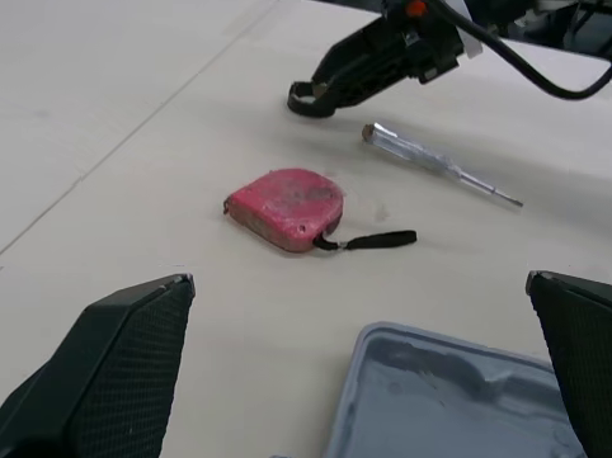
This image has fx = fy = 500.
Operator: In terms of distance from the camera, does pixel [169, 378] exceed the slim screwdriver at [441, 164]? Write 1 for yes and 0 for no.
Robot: 0
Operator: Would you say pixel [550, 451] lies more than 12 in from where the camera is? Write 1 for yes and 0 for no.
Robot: 0
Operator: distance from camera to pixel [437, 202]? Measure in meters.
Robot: 0.35 m
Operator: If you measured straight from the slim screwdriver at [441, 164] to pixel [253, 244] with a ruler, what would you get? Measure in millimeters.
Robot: 159 mm
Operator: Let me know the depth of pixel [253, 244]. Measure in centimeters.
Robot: 30 cm
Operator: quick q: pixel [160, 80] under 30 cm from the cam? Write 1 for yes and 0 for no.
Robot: 0
